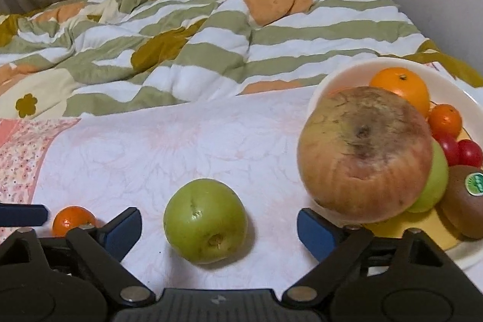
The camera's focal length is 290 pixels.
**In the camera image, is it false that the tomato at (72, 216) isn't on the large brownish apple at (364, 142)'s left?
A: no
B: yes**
B

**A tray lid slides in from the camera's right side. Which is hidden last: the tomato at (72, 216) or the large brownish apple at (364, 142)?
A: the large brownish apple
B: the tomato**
B

